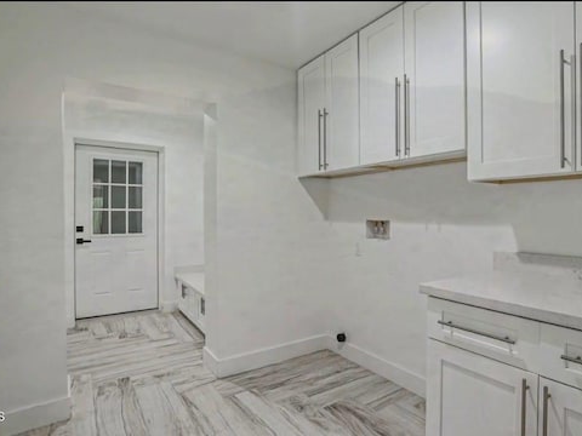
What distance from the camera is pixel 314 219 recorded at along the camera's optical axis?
227cm

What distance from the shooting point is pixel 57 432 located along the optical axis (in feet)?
5.10

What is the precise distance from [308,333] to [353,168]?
108cm

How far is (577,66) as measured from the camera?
879mm

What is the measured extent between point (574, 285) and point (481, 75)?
2.38 feet

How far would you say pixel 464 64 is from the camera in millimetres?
1123

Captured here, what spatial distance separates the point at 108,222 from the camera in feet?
11.6

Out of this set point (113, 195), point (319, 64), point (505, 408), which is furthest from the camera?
point (113, 195)

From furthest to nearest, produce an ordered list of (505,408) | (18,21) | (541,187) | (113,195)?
(113,195), (541,187), (505,408), (18,21)

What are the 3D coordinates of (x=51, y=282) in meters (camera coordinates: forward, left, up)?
(1.55, 0.95, -0.26)

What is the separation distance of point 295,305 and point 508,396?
1410 mm

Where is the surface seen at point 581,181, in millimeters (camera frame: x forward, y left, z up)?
(1138, -946, 120)

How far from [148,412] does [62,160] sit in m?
1.13

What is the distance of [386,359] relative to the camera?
6.29 ft

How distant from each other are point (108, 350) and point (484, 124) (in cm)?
249

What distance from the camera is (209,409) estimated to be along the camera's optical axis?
5.53 ft

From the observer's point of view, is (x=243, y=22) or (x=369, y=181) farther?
(x=369, y=181)

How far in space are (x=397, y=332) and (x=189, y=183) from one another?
2.36 meters

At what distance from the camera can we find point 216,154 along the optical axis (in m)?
1.95

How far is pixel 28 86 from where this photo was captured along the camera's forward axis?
1.46 metres

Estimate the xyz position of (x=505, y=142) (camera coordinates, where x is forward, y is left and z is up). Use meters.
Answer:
(1.07, -0.64, 0.23)

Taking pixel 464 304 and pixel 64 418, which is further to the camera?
pixel 64 418

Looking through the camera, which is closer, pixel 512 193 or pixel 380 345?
pixel 512 193
